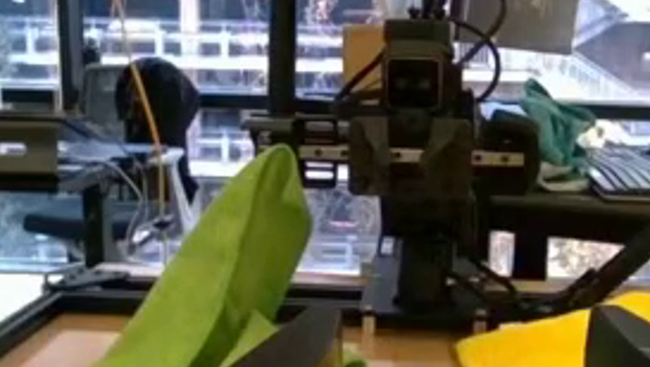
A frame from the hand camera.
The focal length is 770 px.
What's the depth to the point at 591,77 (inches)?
124.1 inches
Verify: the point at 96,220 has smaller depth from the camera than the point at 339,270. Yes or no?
No
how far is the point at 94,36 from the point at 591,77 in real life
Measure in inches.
84.5 inches
